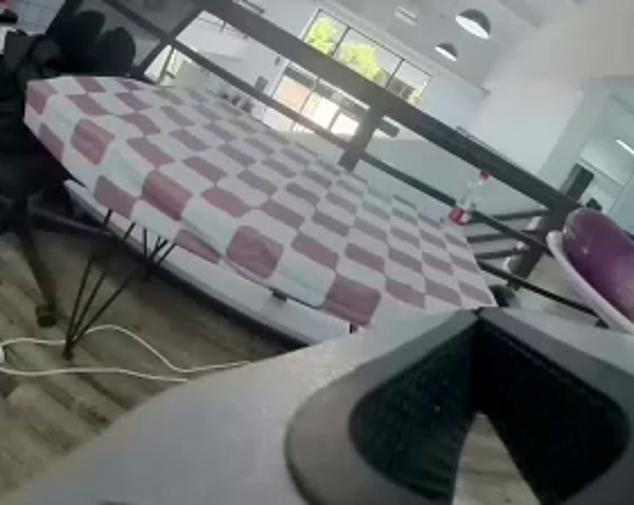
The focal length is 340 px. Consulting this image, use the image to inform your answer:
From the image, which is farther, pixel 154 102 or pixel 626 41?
pixel 626 41

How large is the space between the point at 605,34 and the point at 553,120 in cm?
125.6

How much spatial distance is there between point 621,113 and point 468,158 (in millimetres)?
3849

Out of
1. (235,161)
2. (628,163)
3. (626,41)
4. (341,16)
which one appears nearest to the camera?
(235,161)

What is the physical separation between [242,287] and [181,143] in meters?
0.919

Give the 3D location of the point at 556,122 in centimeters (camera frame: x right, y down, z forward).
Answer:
(278.5, -148.0, 317.9)

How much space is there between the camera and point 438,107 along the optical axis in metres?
5.708

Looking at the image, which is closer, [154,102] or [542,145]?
[154,102]

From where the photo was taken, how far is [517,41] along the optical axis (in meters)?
4.606

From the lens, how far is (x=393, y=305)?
2.109ft

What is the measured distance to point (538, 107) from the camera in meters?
3.646

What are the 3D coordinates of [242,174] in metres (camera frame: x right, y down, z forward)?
(-0.171, -0.167, 0.801)

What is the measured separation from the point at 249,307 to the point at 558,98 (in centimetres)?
421.4

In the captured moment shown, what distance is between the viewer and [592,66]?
2379mm

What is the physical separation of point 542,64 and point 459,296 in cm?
468.5

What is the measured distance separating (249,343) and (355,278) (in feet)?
3.133

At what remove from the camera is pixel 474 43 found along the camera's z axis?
514.9 centimetres

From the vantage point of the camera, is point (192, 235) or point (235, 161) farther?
point (235, 161)

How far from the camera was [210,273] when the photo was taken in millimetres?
1609

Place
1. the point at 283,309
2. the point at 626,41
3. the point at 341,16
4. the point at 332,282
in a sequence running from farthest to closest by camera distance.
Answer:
the point at 341,16 > the point at 626,41 > the point at 283,309 > the point at 332,282

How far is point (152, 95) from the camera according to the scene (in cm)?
89.2

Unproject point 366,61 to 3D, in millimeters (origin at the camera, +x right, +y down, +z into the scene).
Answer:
(712, -3477, 5735)

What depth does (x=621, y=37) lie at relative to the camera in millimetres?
1941
